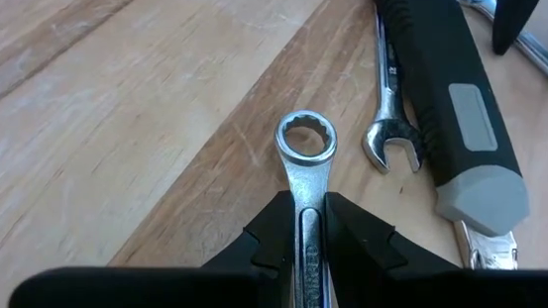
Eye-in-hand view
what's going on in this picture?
a black gripper is holding a silver tool with a ring-shaped end over a wooden surface, with a few other hand tools lying nearby.

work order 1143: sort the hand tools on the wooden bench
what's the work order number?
the work order number is 1143.

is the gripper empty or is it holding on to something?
it's holding a silver wrench between its fingers.

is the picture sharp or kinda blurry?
a little soft overall

Which is nearer in depth, point x=367, y=269 or point x=530, y=233?
point x=367, y=269

